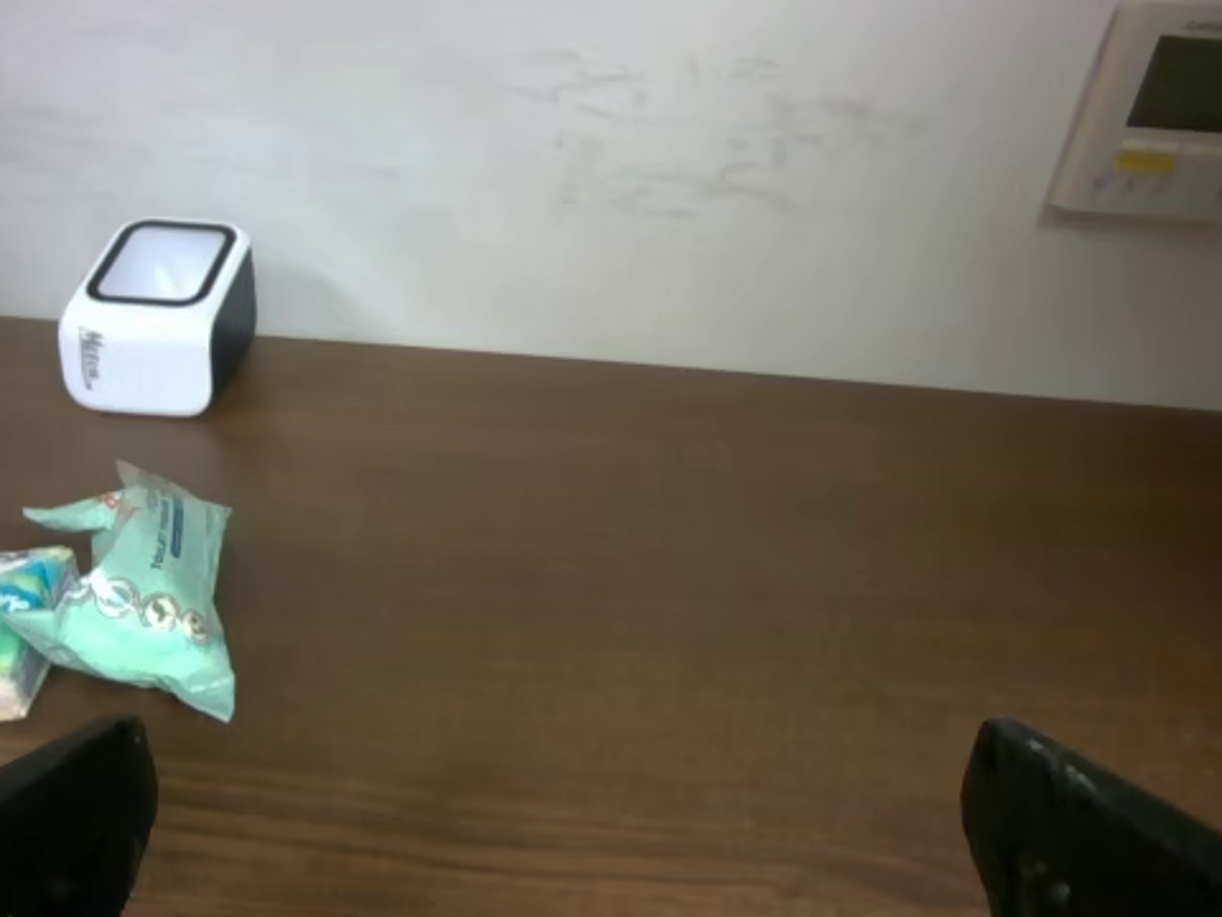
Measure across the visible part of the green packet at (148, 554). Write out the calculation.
Physical span ≈ 8.2 cm
Opposite edges: (106, 677), (173, 485)
Apparent span = sqrt((173 - 106)^2 + (677 - 485)^2) = 203 px
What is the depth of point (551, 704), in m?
0.326
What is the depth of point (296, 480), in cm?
45.5
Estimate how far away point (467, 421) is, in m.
0.529
